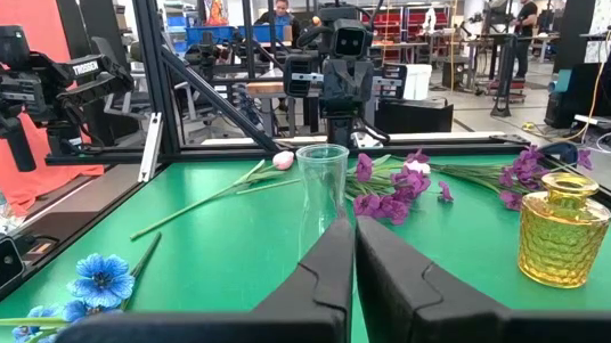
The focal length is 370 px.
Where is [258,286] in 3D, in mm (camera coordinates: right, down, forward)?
(-48, 118, 377)

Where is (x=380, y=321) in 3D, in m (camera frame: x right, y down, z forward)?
(0.016, 0.033, 0.080)

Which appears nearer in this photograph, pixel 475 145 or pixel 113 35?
pixel 475 145

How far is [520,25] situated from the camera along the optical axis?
4.534 metres

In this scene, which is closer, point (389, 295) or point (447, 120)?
point (389, 295)

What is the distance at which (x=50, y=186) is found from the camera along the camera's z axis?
9.511 feet

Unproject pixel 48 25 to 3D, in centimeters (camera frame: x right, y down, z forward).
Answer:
(-204.7, -116.3, 296.0)

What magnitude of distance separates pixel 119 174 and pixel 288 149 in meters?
2.851

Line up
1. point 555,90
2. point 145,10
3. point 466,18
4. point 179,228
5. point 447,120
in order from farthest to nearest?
point 466,18, point 555,90, point 447,120, point 145,10, point 179,228

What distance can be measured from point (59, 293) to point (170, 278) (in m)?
0.111

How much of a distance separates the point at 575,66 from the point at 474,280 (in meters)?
4.065

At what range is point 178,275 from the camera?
1.317 feet

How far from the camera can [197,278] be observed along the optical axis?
395 mm

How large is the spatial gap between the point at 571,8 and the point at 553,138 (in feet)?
5.199

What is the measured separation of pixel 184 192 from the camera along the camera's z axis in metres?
0.627

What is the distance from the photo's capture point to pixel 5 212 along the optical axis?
2451mm

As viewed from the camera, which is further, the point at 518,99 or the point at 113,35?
the point at 518,99

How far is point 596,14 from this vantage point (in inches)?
136.95

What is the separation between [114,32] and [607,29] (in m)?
4.646

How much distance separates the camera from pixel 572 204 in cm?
32.6

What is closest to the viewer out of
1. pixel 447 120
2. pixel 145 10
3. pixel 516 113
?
pixel 145 10

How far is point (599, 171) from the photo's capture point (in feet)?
8.877

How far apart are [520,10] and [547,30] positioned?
18.67 inches
